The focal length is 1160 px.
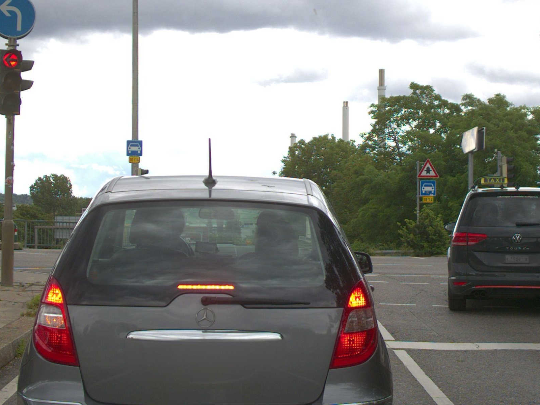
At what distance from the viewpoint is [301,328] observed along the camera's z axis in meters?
5.08

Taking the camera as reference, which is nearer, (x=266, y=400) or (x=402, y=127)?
(x=266, y=400)

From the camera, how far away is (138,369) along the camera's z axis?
199 inches

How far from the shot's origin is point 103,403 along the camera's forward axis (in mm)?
5053

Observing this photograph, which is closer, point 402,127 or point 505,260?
point 505,260

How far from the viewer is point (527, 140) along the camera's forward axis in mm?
53604

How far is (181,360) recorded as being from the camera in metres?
5.13

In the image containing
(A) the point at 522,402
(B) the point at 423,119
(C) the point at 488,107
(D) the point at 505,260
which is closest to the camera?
(A) the point at 522,402

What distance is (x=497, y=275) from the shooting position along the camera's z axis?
13.9 metres

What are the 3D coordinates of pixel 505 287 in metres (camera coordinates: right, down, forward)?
(2.83, 1.02, 13.90)

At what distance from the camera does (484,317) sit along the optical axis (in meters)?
14.3

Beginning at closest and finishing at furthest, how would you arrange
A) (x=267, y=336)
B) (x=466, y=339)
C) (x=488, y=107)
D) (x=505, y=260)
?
(x=267, y=336) < (x=466, y=339) < (x=505, y=260) < (x=488, y=107)

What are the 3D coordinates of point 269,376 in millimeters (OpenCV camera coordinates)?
(-4, 741, 4967)

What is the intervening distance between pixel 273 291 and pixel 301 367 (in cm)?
51

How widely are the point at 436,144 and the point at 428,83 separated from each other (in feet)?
46.7

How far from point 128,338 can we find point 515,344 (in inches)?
291

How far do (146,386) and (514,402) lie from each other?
4152 millimetres

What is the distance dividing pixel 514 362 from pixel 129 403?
20.3ft

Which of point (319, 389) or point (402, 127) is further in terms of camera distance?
point (402, 127)

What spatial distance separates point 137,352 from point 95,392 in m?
0.25

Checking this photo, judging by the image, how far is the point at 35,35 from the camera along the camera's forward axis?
15.4 m

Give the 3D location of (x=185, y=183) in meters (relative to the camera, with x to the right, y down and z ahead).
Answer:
(-0.42, -0.09, 5.74)

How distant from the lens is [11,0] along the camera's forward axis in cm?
1529
